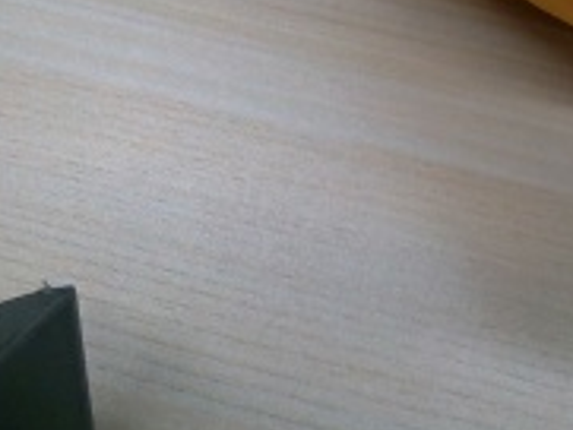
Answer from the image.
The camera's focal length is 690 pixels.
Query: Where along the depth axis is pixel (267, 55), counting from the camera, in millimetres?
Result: That's 136 millimetres.
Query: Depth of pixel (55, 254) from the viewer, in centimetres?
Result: It's roughly 11.7 centimetres from the lens.
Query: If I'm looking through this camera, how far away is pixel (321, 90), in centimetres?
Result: About 13.0 centimetres.
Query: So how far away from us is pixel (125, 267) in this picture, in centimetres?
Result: It's 11.4 centimetres away.
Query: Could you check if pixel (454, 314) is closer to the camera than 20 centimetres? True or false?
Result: True
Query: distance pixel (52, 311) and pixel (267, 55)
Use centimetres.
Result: It's about 7.5 centimetres.
